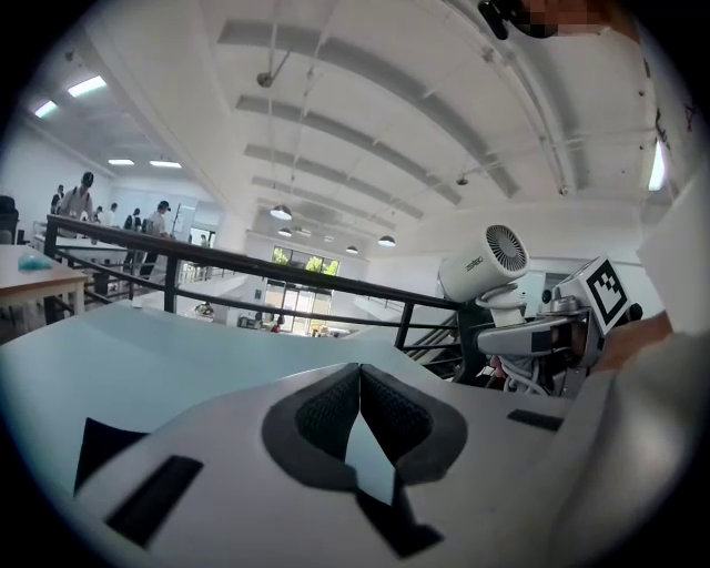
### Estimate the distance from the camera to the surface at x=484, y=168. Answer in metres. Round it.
2.3m.

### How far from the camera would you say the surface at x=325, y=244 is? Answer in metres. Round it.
6.3m.

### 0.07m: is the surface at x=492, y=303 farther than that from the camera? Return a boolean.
True

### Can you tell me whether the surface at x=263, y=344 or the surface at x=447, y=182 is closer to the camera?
The surface at x=263, y=344.

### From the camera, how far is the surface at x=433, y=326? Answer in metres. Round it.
1.3m.

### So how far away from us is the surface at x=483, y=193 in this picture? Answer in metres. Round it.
3.3m.

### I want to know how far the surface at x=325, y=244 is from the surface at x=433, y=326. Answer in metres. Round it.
5.7m.

